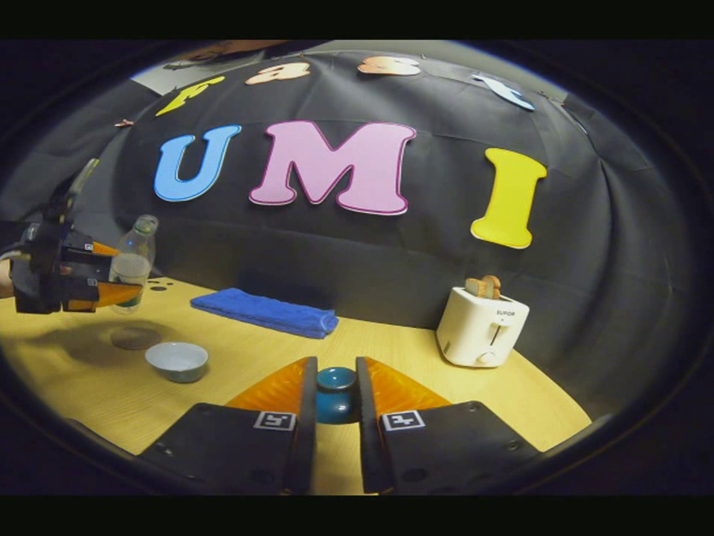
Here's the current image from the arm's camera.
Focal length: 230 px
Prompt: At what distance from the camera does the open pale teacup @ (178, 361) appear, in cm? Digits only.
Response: 19.9

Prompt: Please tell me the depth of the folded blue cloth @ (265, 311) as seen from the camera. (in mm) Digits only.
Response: 461

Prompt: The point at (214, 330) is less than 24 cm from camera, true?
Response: No.

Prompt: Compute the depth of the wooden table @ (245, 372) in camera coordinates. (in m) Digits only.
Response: 0.245

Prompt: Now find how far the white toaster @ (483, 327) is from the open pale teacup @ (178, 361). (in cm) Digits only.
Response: 47.2

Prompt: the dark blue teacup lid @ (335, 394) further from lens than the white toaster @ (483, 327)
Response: No.

